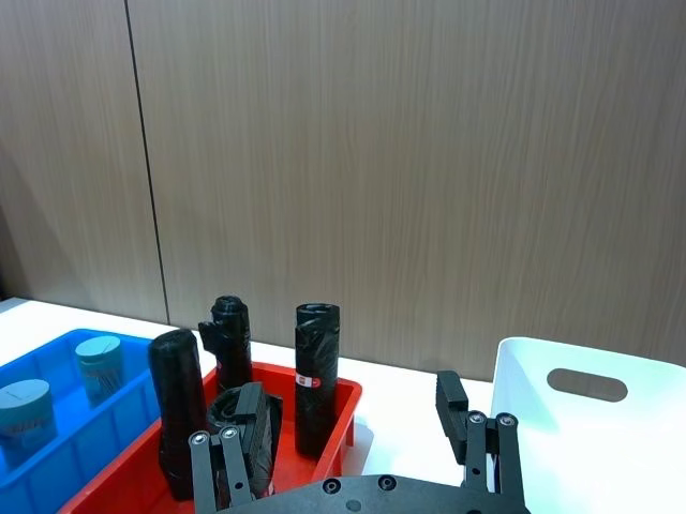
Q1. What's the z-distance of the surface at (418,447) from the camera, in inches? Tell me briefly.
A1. The surface at (418,447) sits about 18.7in away.

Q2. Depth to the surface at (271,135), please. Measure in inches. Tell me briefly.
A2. I'd say 23.1in.

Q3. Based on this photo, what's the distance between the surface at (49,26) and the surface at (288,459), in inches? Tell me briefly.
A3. roughly 27.9in

